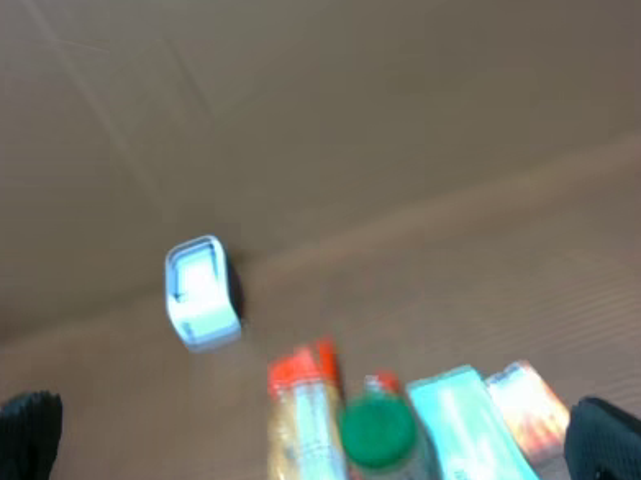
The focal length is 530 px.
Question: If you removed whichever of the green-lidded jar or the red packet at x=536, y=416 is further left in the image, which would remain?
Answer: The red packet.

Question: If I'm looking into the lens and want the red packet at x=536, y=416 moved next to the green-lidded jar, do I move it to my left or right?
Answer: Right.

